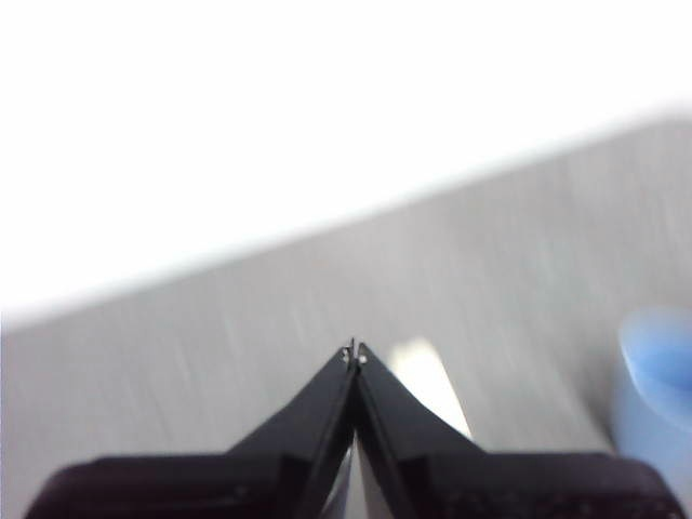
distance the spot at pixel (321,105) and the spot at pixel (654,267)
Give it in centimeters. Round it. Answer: 49 cm.
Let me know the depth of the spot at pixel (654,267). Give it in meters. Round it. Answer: 0.63 m.
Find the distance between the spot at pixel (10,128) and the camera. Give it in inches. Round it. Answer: 22 in.
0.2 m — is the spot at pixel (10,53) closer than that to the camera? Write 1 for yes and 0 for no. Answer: 0
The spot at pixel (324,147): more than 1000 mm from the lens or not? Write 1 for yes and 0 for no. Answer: 0
